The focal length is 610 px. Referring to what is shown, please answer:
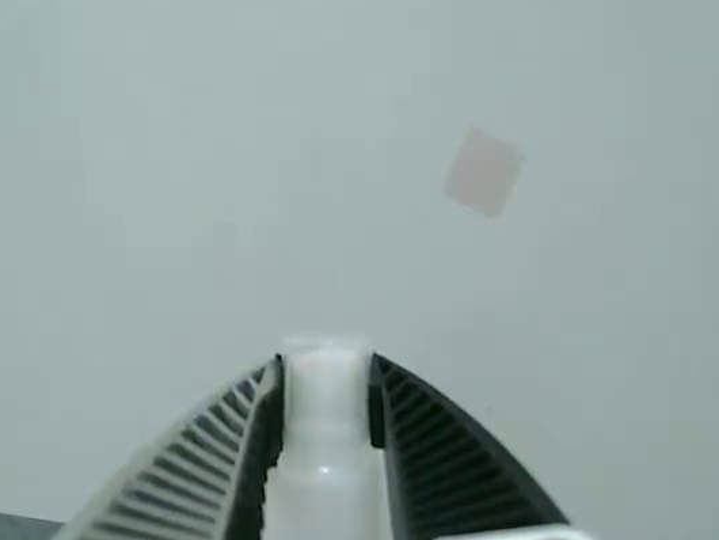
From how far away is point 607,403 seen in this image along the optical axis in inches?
20.27

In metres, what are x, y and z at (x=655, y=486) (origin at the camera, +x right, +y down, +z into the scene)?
(0.263, 0.192, 0.542)

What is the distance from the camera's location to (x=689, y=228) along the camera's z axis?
1.567 feet

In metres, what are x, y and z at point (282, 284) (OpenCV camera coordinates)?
(-0.057, 0.011, 0.458)

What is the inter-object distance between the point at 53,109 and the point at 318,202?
18.7 centimetres

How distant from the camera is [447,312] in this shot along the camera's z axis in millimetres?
480

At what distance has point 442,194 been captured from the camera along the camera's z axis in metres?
0.458

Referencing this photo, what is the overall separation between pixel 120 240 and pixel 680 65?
0.432 meters

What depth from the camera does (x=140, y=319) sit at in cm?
45.2

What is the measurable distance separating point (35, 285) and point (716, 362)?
0.535 m

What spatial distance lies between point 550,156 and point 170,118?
27.5 cm

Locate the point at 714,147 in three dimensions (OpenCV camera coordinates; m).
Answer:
(0.271, -0.094, 0.469)

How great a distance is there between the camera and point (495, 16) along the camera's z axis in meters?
0.437

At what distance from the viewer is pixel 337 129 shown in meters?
0.437

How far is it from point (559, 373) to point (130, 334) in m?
0.340

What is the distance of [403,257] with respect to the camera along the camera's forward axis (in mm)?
464

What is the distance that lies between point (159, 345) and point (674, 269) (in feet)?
1.326

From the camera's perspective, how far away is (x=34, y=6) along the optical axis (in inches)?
15.65
